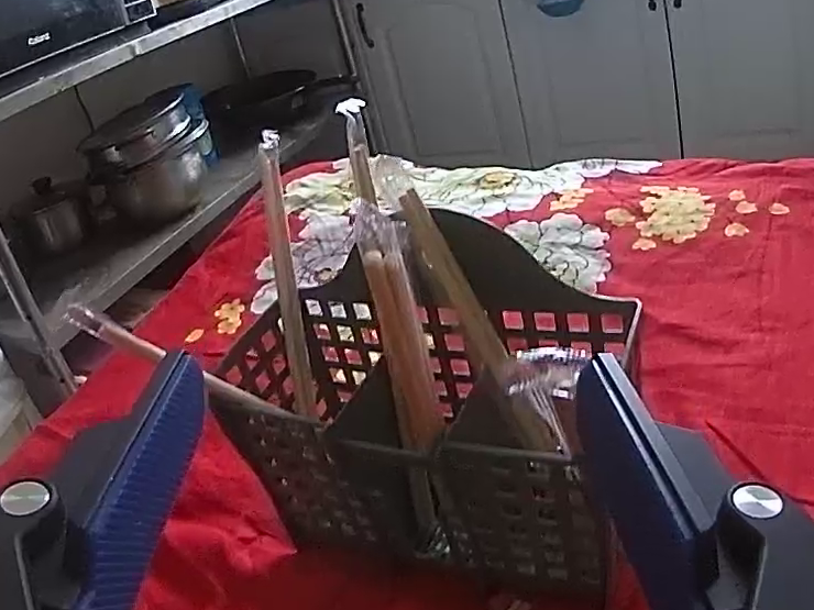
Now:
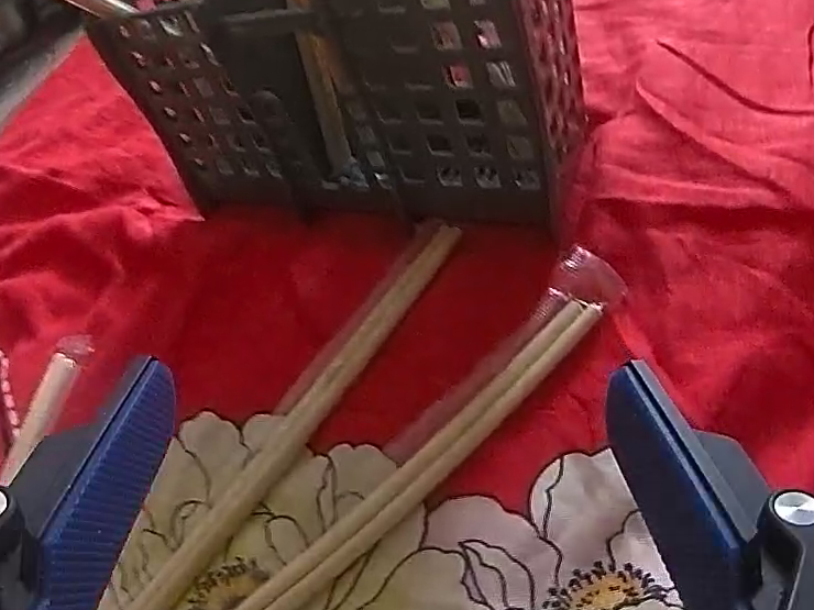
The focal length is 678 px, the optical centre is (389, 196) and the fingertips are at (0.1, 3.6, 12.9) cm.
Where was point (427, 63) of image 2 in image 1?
[522, 504]
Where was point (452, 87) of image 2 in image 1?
[539, 520]
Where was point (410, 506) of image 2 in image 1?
out of view
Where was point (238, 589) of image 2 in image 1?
out of view
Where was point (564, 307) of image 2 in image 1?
out of view
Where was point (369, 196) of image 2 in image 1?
[452, 567]
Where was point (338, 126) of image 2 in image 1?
[430, 515]
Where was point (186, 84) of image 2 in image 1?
[302, 467]
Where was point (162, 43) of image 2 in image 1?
[285, 437]
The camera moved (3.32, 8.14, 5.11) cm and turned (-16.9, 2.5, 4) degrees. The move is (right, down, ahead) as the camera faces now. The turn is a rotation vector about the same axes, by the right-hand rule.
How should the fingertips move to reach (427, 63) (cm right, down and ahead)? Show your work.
Match in image 1: (522, 504)
Lens distortion: too large to triangulate
Depth: about 20.5 cm
Right of the camera = (x - centre x) * depth / focal length = (427 - 389) * 20.5 / 678 = 1.1 cm
Down from the camera = (y - centre y) * depth / focal length = (63 - 196) * 20.5 / 678 = -4.0 cm
From the fingertips = (right, down, depth) - fingertips = (1.1, -4.0, 20.5) - (0.1, 3.6, 12.9) = (1.0, -7.6, 7.6) cm
Is that point where the fingertips would close? no
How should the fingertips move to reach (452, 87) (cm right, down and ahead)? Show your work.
Match in image 1: (539, 520)
Lens distortion: too large to triangulate
Depth: about 20.9 cm
Right of the camera = (x - centre x) * depth / focal length = (452 - 389) * 20.9 / 678 = 1.9 cm
Down from the camera = (y - centre y) * depth / focal length = (87 - 196) * 20.9 / 678 = -3.4 cm
From the fingertips = (right, down, depth) - fingertips = (1.9, -3.4, 20.9) - (0.1, 3.6, 12.9) = (1.8, -7.0, 8.0) cm
Is that point where the fingertips would close? no
